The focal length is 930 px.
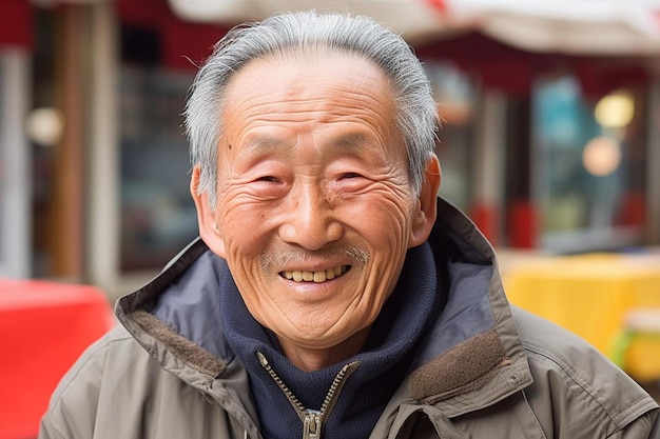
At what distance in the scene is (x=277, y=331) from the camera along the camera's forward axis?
1.65m

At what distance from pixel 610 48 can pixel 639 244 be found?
25.5 ft

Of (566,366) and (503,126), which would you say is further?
(503,126)

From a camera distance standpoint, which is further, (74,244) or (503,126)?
(503,126)

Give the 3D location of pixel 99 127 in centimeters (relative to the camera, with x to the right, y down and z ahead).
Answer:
(-169, -67, 681)

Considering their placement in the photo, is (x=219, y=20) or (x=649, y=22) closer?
(x=219, y=20)

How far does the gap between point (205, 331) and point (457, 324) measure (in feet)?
1.60

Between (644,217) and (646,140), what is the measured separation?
117 centimetres

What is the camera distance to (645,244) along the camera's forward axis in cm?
1380

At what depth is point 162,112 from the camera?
304 inches

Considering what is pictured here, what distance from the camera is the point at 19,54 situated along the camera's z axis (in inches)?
247

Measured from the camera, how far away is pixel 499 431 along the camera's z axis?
5.17ft

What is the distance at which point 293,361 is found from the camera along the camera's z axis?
176cm

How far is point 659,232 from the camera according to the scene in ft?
45.1

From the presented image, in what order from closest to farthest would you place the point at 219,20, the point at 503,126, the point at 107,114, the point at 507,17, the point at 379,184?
the point at 379,184 < the point at 219,20 < the point at 507,17 < the point at 107,114 < the point at 503,126

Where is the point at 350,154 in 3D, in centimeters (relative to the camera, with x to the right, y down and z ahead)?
(4, -11, 159)

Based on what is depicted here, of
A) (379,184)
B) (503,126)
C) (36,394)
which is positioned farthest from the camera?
(503,126)

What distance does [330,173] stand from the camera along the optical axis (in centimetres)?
156

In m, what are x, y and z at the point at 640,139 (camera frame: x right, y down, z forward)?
(4.68, -1.21, 14.02)

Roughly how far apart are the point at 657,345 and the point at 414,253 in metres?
3.79

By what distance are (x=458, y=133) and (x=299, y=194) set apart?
9077 millimetres

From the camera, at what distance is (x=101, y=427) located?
1.72 m

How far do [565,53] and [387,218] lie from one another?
670 cm
